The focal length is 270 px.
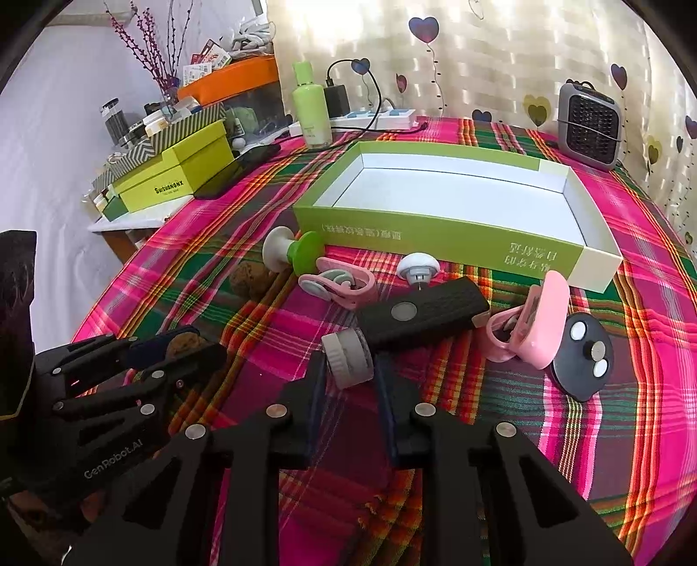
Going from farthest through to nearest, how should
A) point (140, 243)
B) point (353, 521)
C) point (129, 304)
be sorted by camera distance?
1. point (140, 243)
2. point (129, 304)
3. point (353, 521)

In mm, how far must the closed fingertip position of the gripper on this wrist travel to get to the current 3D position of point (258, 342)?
63

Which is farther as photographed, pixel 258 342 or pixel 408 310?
pixel 258 342

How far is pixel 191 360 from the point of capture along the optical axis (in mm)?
126

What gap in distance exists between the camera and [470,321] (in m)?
0.12

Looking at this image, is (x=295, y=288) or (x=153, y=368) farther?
(x=295, y=288)

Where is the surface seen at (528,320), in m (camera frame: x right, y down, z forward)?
(0.088, 0.014, 0.108)

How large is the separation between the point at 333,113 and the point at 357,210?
1.333 ft

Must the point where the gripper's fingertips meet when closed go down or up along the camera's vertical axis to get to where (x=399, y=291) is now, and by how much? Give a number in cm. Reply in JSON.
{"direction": "up", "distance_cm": 3.7}

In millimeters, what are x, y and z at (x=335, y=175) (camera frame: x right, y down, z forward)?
(-11, -112, 240)

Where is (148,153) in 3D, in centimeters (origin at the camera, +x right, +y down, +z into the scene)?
(-33.6, -23.4, 31.5)

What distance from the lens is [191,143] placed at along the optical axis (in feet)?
1.17

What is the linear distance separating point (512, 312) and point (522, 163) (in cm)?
19.4

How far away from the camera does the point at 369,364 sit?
4.55 inches

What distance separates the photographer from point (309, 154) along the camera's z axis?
377mm

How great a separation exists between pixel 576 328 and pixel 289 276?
0.19 metres

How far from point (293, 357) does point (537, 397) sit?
136 mm

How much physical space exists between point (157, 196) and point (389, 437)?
22.25 inches

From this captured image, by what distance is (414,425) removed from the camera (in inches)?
2.86

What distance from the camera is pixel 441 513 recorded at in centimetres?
4.0

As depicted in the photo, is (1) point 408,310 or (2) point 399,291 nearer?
(1) point 408,310

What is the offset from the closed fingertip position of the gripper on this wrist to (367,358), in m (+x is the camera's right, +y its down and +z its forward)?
(0.008, -0.007, -0.013)

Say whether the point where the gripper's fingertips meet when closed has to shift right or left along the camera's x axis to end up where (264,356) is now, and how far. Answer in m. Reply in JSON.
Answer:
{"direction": "left", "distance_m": 0.050}

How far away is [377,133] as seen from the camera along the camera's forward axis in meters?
0.40

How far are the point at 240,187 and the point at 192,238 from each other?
4.56 inches

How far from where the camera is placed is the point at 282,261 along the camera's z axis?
184 millimetres

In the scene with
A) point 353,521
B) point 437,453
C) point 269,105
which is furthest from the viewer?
point 269,105
